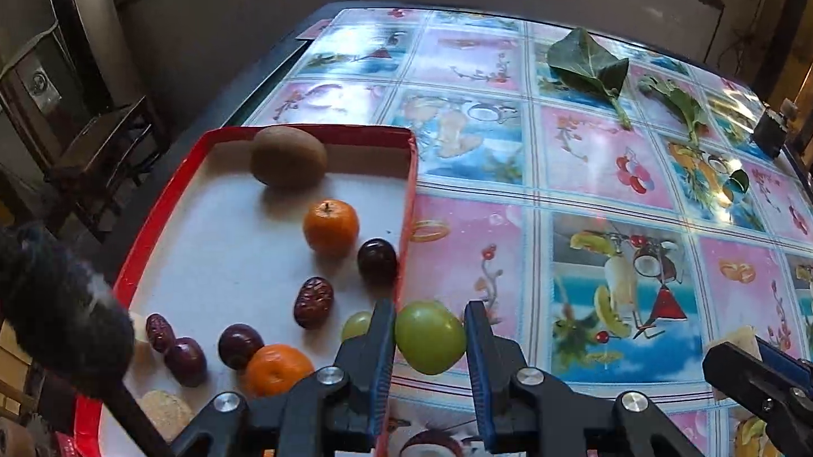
**Question:** With the camera turned upside down around its lens axis, which side of the brown kiwi would the green grape seen at column 430, row 337 be on, left or right?
**Answer:** left

**Question:** If a report wrongly lists one of the green grape seen at column 430, row 337 or the brown kiwi as the smaller, which one does it list?
**Answer:** the brown kiwi

**Question:** Suppose you set the green grape seen at column 430, row 337 and the brown kiwi one over the other. Which one could be fully concealed beneath the other, the green grape seen at column 430, row 337 or the brown kiwi?
**Answer:** the green grape

**Question:** Suppose a radar at the camera lens pinged once. Would the echo off the green grape seen at column 430, row 337 arrive after the echo off the brown kiwi?
**Answer:** no

**Question:** If this image loads line by line from the top down, which of the mandarin seen at column 331, row 225 or the brown kiwi appears on screen first?
**Answer:** the brown kiwi

